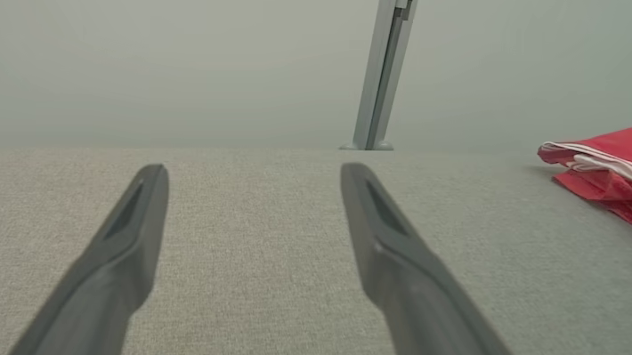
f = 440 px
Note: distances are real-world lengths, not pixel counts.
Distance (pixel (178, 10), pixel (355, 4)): 0.277 meters
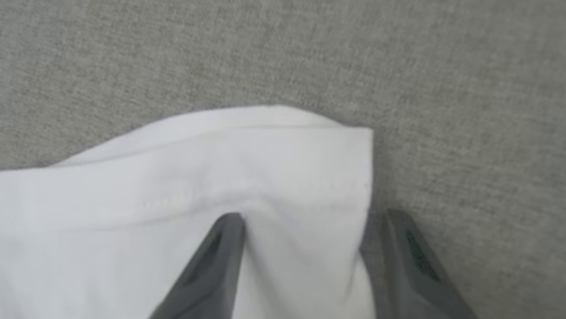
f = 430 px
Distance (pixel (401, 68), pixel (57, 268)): 0.113 meters
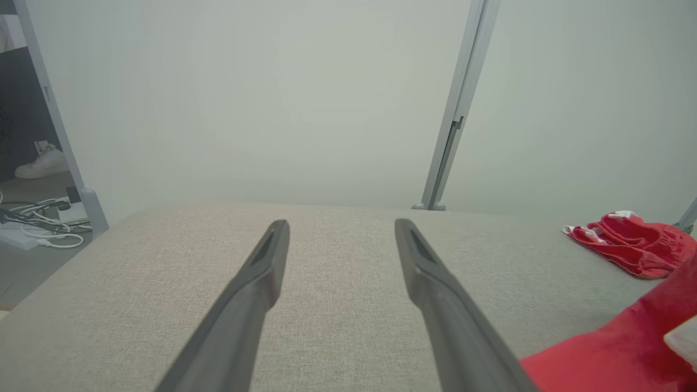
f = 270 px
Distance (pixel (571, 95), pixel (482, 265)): 0.624 meters
